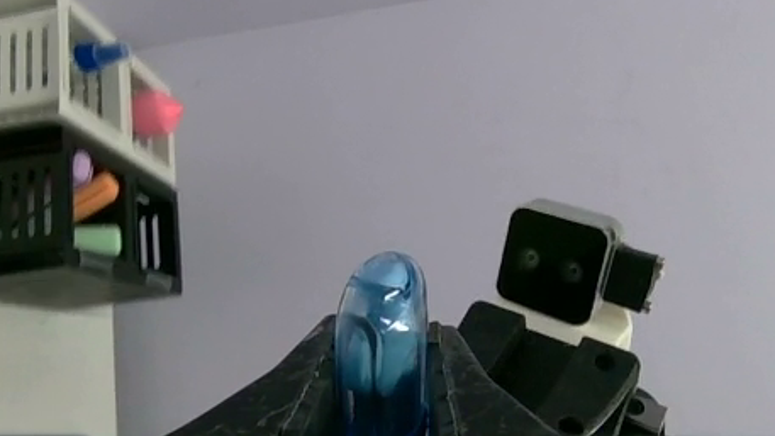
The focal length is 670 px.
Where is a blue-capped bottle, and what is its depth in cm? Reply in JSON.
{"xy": [382, 328], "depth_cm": 10.9}
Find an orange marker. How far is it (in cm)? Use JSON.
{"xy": [99, 192], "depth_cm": 53.8}
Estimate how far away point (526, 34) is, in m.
0.806
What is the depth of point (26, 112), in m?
0.493
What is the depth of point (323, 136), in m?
0.815
